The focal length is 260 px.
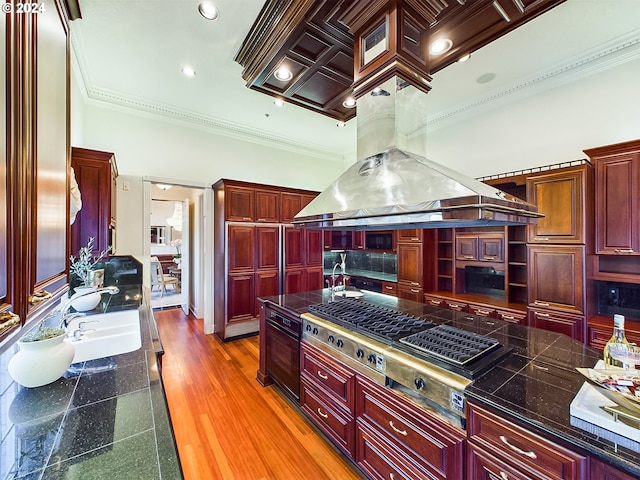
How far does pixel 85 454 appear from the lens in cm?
75

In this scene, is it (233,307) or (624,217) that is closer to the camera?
(624,217)

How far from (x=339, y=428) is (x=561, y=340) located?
1.53 meters

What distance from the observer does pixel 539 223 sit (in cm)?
281

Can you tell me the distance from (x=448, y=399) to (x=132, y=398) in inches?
52.5

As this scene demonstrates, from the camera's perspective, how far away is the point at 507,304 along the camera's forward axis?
10.4 ft

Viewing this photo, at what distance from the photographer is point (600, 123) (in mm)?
2734

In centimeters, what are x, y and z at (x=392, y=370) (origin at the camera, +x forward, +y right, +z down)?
(146, 40, 72)

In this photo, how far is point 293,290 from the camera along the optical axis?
4.55m

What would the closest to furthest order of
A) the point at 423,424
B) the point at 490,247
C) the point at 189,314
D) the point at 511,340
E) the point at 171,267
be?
the point at 423,424 → the point at 511,340 → the point at 490,247 → the point at 189,314 → the point at 171,267

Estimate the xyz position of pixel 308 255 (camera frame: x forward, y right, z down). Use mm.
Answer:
(4746, -206, 278)

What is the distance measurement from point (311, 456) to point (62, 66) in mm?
2606

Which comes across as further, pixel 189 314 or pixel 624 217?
pixel 189 314

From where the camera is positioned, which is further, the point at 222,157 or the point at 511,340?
the point at 222,157

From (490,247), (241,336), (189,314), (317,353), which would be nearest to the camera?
(317,353)

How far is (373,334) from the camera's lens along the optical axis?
1660 millimetres

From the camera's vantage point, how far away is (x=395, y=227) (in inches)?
95.5

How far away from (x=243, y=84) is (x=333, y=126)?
1.69 m

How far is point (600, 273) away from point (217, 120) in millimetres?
5187

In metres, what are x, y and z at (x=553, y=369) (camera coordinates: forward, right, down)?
(1.27, 1.12, 0.62)

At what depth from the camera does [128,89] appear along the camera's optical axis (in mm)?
3350

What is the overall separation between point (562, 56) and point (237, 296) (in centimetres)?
479

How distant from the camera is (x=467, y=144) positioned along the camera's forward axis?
12.5ft
